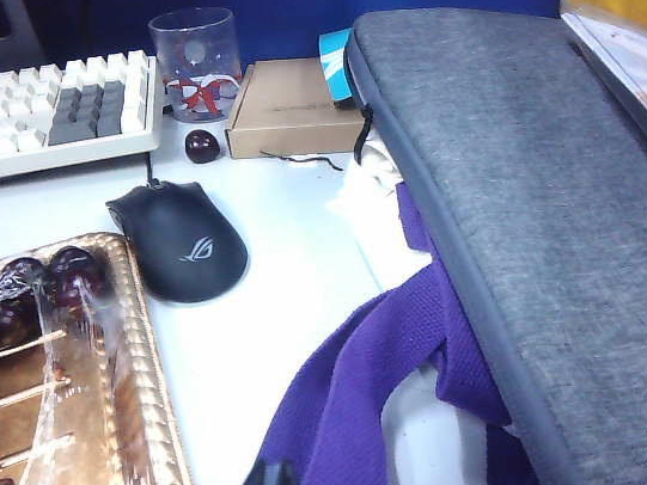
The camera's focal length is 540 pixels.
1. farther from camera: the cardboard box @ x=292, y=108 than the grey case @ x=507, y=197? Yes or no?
Yes
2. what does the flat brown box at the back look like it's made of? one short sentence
It looks like it's made of cardboard.
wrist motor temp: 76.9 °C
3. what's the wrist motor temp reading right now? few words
76.9 °C
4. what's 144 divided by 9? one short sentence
144 divided by 9 is 16.
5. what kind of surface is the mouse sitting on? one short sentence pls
It's sitting on a plain white desktop.
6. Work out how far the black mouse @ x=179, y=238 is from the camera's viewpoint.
31.7 cm
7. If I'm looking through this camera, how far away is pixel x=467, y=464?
22.1 cm
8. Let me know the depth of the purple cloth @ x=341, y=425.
19.8 cm
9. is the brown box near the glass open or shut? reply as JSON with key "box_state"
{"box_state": "shut"}
